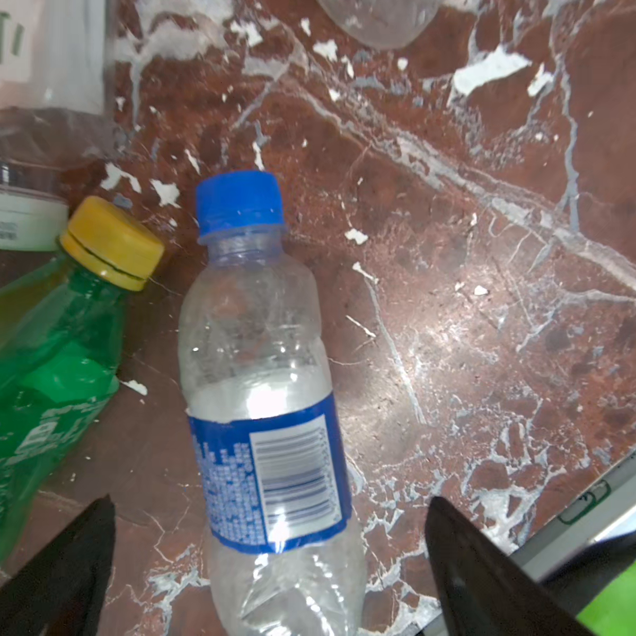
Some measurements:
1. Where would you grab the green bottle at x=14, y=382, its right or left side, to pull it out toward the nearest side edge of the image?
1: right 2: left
2
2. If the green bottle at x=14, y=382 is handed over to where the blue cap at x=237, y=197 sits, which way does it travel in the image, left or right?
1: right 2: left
1
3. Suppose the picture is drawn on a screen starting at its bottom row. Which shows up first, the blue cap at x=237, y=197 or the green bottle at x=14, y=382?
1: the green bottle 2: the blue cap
1
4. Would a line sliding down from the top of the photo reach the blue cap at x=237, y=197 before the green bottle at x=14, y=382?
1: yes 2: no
1
